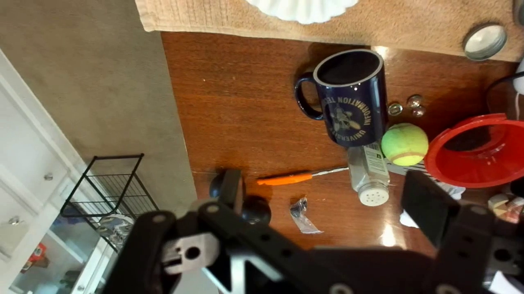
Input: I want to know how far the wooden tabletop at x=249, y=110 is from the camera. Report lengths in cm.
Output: 46.0 cm
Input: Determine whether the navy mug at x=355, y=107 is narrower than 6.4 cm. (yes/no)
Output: no
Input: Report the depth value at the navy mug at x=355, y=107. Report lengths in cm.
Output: 34.6 cm
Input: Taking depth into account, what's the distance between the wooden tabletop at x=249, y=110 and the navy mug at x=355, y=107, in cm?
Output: 17.1 cm
